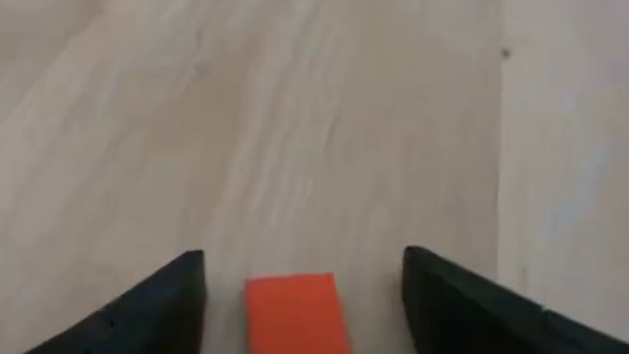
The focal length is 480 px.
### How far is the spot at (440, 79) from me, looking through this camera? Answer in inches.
5.7 in.

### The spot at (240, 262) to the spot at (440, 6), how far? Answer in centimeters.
11.1 cm.

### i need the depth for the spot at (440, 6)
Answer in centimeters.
16.4 cm.

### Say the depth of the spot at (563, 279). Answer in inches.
4.3 in.

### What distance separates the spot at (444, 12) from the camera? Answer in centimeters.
16.2 cm.

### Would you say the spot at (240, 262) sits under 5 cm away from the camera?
Nope.

